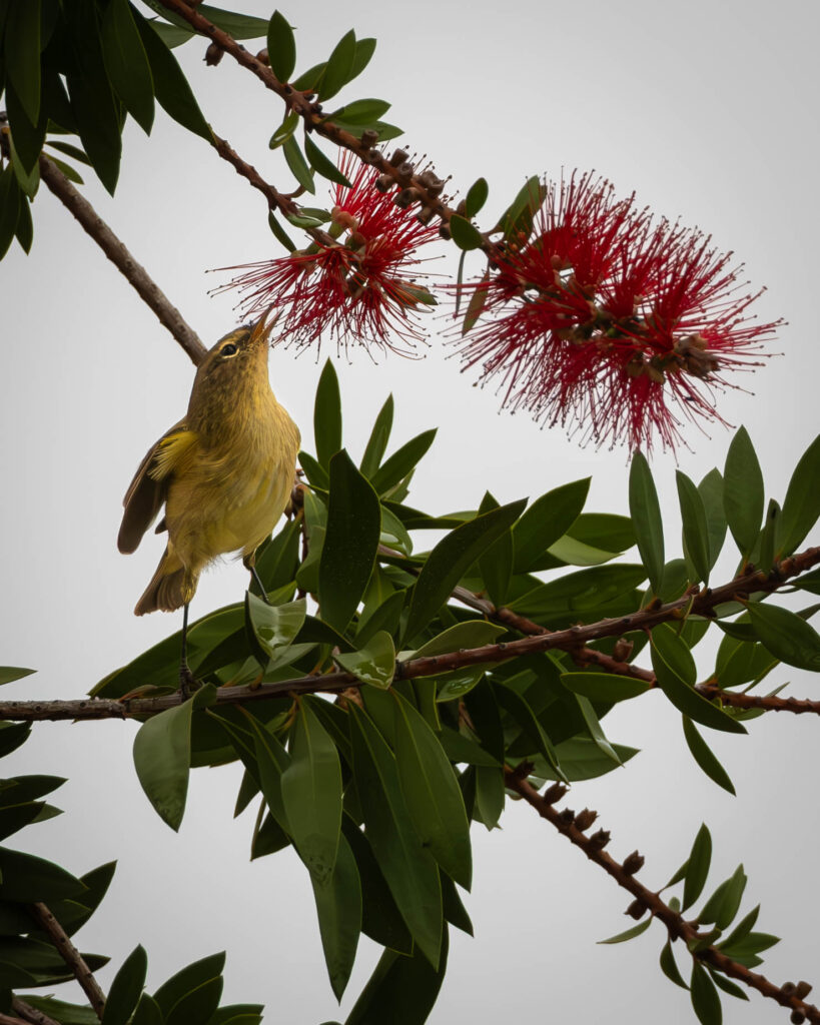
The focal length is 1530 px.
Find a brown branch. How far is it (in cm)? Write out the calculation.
Position in the image: (122, 258)
Opposite edges: (40, 156), (202, 358)
Size in pixels = sqrt((202 - 40)^2 + (358 - 156)^2) = 259 px
Physical size ≈ 9.2 cm
Distance from the camera = focal length * physical size / size in pixels = 1530 * 9.2 / 259 = 54.3 cm
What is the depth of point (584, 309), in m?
0.475
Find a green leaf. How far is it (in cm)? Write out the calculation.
Position in the image: (395, 837)
Opposite edges: (352, 703), (439, 964)
Size in pixels = sqrt((439 - 352)^2 + (964 - 703)^2) = 275 px
Physical size ≈ 7.3 cm
Distance from the camera = focal length * physical size / size in pixels = 1530 * 7.3 / 275 = 40.6 cm
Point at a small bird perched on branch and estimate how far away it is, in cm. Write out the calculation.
Position in the image: (215, 473)
Opposite edges: (181, 686), (264, 316)
Size in pixels = sqrt((264 - 181)^2 + (686 - 316)^2) = 379 px
Physical size ≈ 12.2 cm
Distance from the camera = focal length * physical size / size in pixels = 1530 * 12.2 / 379 = 49.3 cm
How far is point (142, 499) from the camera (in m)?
0.499
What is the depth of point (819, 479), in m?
0.389
